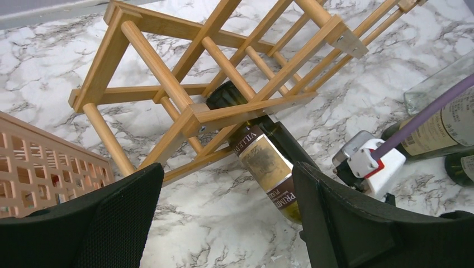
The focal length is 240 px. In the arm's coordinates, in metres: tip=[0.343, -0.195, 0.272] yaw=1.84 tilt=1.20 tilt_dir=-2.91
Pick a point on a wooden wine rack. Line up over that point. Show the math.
Wooden wine rack: pixel (131, 19)
Spot straight below the gripper: (219, 199)
Error right in the picture ~ -0.078 m
Error up in the picture ~ 0.123 m
Picture right, in the arm's axes = (cos(yaw), sin(yaw)) = (cos(1.84), sin(1.84)) = (-0.266, 0.964)
Picture up, in the arm's axes = (-sin(yaw), cos(yaw)) = (-0.964, -0.266)
Move = error right * picture right + error up * picture up = -0.078 * (-0.266, 0.964) + 0.123 * (-0.964, -0.266) = (-0.098, -0.108) m
New position = tip + move = (0.343, -0.195) + (-0.098, -0.108) = (0.245, -0.303) m
Distance to move = sqrt((-0.098)**2 + (-0.108)**2) = 0.146 m
Lined up before the move (within 0.02 m)? 0.146 >= 0.02, so no
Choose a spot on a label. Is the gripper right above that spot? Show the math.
Label: pixel (264, 161)
Spot straight below the gripper: (219, 199)
Error right in the picture ~ 0.047 m
Error up in the picture ~ 0.032 m
Picture right, in the arm's axes = (cos(yaw), sin(yaw)) = (cos(1.84), sin(1.84)) = (-0.266, 0.964)
Picture up, in the arm's axes = (-sin(yaw), cos(yaw)) = (-0.964, -0.266)
Move = error right * picture right + error up * picture up = 0.047 * (-0.266, 0.964) + 0.032 * (-0.964, -0.266) = (-0.043, 0.037) m
New position = tip + move = (0.343, -0.195) + (-0.043, 0.037) = (0.300, -0.158) m
Distance to move = sqrt((-0.043)**2 + 0.037**2) = 0.057 m
Lined up (within 0.02 m)? 0.057 >= 0.02, so no
